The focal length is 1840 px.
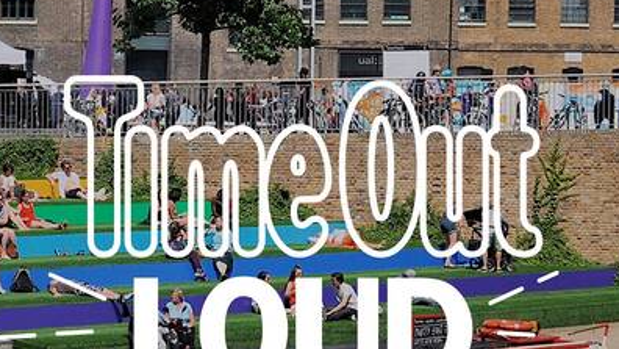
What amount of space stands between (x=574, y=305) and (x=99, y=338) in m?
10.7

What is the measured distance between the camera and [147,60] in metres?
58.3

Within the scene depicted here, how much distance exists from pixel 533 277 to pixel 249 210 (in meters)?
6.55

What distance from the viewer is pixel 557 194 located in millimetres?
40346

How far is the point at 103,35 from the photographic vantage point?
144ft

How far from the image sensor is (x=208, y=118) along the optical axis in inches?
1639

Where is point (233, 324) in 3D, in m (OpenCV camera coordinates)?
(-1.26, 2.49, 30.45)

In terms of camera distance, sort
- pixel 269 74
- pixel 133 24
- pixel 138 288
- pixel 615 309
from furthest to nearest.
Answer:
pixel 269 74, pixel 133 24, pixel 615 309, pixel 138 288

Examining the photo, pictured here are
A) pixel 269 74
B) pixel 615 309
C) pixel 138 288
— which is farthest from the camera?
pixel 269 74

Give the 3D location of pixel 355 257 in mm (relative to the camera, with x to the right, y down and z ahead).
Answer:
(939, 1686, 37408)

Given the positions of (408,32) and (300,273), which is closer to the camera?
(300,273)

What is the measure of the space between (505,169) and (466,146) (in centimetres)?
101

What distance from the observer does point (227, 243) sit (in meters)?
34.6

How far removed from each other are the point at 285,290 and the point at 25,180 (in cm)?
954

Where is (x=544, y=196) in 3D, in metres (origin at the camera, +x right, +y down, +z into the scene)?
(5.17, 0.48, 40.44)

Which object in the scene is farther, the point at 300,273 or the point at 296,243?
the point at 296,243

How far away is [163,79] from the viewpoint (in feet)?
190

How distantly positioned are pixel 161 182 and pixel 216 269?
631cm

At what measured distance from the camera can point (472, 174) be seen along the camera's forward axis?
133 ft

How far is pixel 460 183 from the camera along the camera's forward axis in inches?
1588

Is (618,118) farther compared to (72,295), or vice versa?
(618,118)

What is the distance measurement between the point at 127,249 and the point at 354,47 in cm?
2684

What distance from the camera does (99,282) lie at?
32937mm
